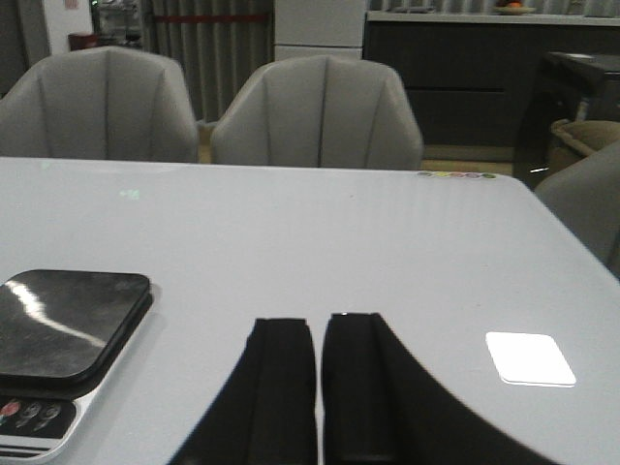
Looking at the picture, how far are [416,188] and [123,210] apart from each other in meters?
0.466

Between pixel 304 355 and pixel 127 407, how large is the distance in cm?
31.6

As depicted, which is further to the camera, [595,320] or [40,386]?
[595,320]

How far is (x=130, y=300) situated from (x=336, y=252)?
10.27 inches

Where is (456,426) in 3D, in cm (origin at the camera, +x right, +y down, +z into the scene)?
(2.3, 3.2, 7.4)

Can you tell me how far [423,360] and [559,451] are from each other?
0.390 ft

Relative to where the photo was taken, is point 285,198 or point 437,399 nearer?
point 437,399

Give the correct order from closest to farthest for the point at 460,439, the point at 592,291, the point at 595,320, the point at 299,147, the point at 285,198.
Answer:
the point at 460,439, the point at 595,320, the point at 592,291, the point at 285,198, the point at 299,147

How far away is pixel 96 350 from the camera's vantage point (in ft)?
1.206

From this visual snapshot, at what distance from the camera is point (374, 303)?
499mm

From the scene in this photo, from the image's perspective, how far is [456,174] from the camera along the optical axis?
0.869 meters

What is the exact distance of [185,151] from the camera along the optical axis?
1090mm

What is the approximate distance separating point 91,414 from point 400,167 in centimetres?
83.4

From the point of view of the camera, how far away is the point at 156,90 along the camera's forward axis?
1144 mm

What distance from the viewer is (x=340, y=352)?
0.342ft

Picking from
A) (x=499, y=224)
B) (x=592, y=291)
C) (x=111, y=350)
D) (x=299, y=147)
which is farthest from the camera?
(x=299, y=147)

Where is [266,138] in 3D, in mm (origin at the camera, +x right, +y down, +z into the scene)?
(-98, -202, 1160)

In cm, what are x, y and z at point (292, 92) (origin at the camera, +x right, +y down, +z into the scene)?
(-3.7, -31.2, 115.9)

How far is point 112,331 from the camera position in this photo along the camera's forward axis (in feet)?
1.270

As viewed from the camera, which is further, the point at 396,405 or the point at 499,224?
the point at 499,224

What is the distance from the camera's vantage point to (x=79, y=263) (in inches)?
22.22

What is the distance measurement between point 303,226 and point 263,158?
0.534 metres

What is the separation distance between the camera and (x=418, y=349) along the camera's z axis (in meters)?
0.436
